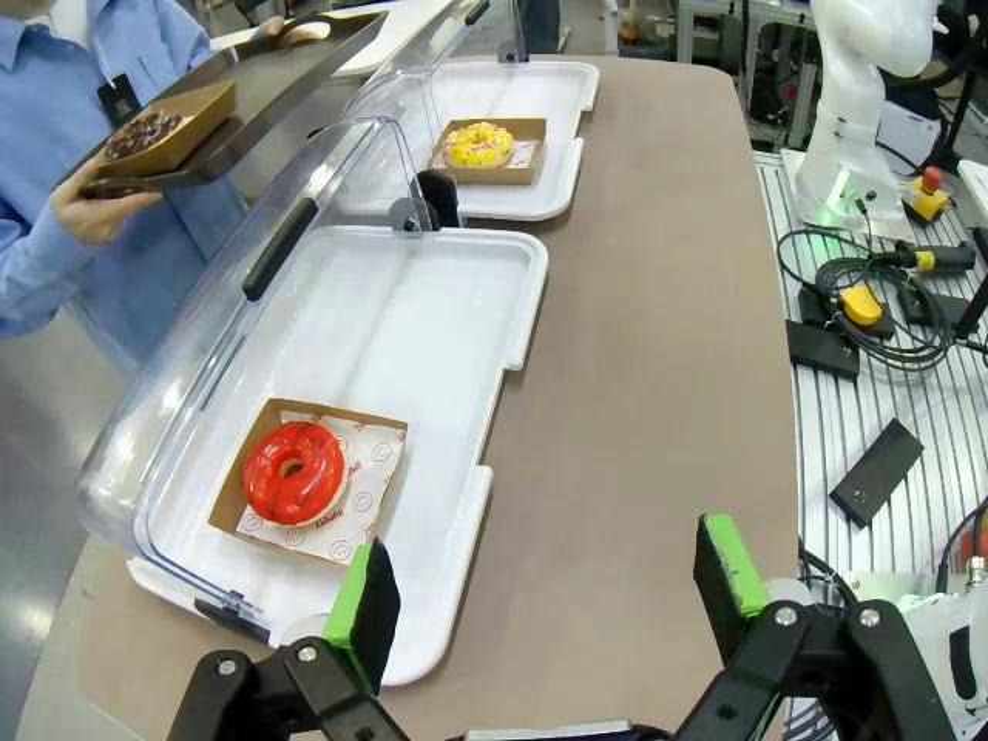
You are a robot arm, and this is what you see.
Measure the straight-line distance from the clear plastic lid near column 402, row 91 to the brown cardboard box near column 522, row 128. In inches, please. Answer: 10.4
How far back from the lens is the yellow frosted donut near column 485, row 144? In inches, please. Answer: 27.4
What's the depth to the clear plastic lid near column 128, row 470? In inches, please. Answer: 11.1
